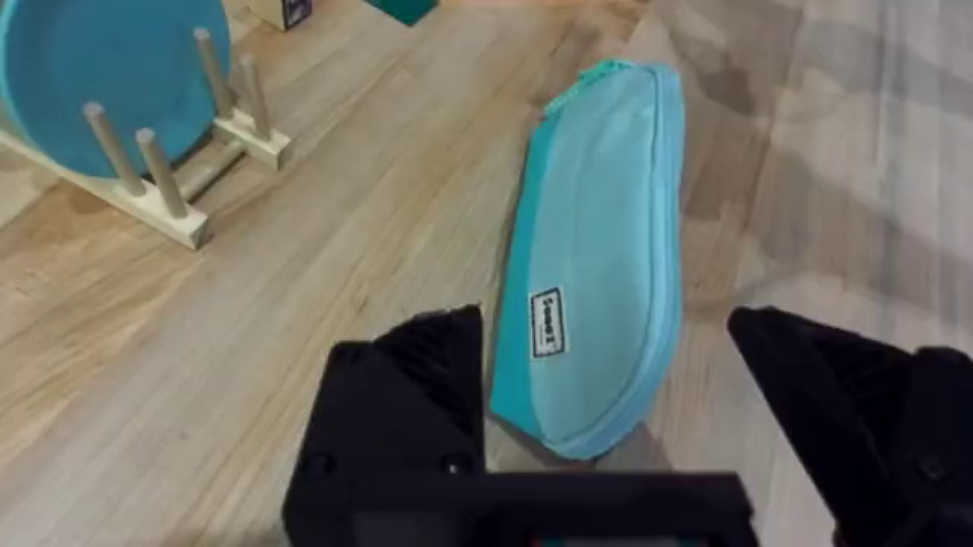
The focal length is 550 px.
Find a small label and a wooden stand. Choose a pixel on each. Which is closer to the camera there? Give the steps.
Small label: at (549, 339), depth ≈ 25.4 cm
Wooden stand: at (154, 202), depth ≈ 28.0 cm
Depths: 25.4 < 28.0
Answer: small label
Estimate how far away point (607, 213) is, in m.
0.25
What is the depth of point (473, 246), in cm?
32.9
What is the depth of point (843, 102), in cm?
48.5
